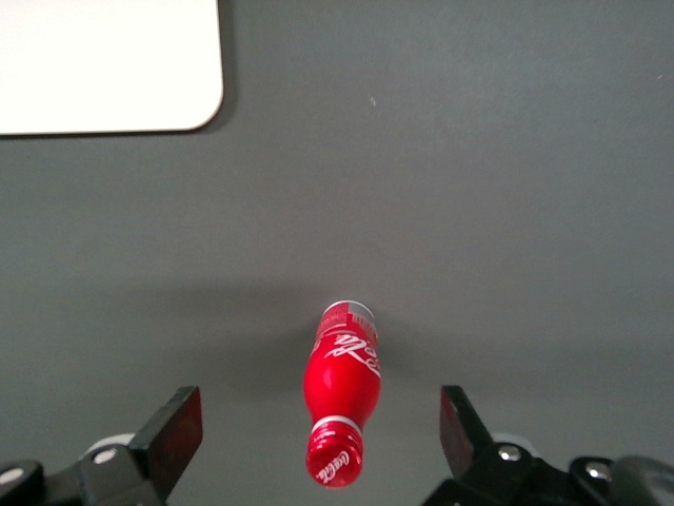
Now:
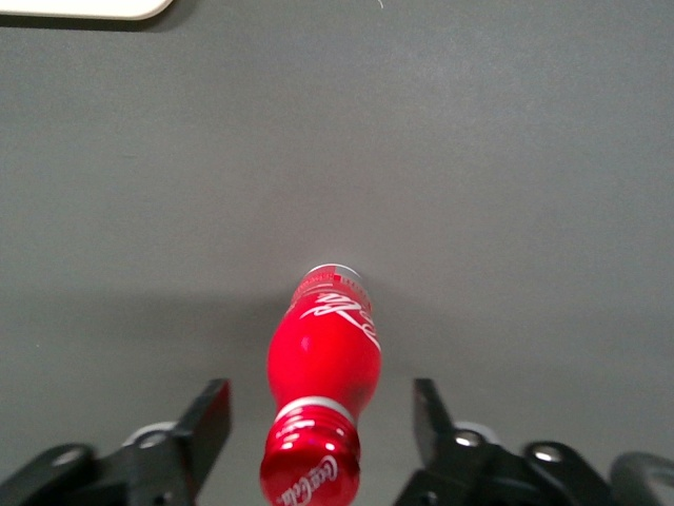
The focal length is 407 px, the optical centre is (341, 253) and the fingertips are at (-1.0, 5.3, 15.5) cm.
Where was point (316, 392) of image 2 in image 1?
[335, 412]
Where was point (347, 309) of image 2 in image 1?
[355, 349]
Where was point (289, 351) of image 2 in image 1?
[317, 382]
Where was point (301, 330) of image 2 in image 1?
[325, 367]
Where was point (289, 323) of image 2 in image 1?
[316, 359]
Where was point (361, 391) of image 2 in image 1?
[364, 410]
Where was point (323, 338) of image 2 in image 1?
[339, 374]
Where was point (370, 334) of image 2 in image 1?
[371, 367]
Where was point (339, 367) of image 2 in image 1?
[350, 396]
